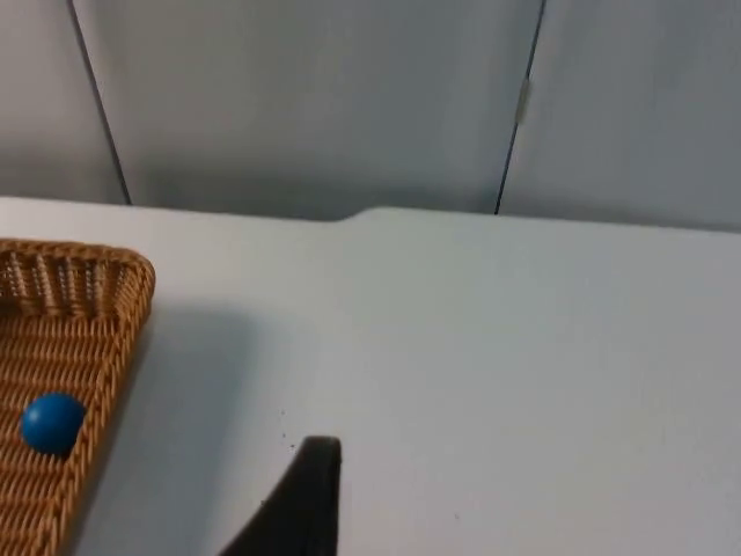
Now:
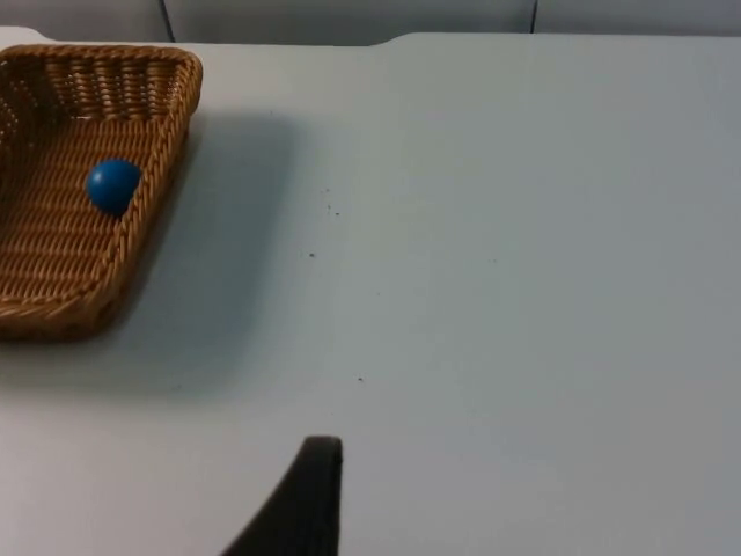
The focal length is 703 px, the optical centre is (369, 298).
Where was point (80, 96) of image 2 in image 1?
[19, 289]
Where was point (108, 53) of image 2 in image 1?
[52, 252]
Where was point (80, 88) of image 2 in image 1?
[20, 282]
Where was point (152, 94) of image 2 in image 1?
[98, 292]
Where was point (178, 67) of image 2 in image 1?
[128, 271]
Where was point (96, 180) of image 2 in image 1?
[32, 419]
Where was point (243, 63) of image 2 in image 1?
[199, 237]
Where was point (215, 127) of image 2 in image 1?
[167, 321]
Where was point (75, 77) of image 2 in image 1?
[15, 270]
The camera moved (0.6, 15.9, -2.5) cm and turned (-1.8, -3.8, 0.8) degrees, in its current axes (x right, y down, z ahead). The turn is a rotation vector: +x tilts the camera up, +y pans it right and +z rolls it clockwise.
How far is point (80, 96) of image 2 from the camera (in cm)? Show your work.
Same point in image 1: (19, 289)
Lens distortion: small
With the camera's turn undone = (19, 289) rotated by (1.8, 3.8, -0.8) degrees = (75, 272)
Shift in y = 272 - 96 = 176 px
Pixels from centre = 272 - 298 = -26 px
Depth = (focal length * move down - pixels from centre * move ahead) / shift = (703 * 15.9 - (-26) * (-2.5)) / 176 = (11177.7 - 65) / 176 = 11112.7 / 176 = 63.1 cm
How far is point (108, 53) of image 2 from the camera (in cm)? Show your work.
Same point in image 1: (52, 252)
Lens distortion: small
With the camera's turn undone = (52, 252) rotated by (1.8, 3.8, -0.8) degrees = (105, 235)
Shift in y = 235 - 53 = 182 px
Pixels from centre = 235 - 298 = -63 px
Depth = (focal length * move down - pixels from centre * move ahead) / shift = (703 * 15.9 - (-63) * (-2.5)) / 182 = (11177.7 - 157.5) / 182 = 11020.2 / 182 = 60.6 cm
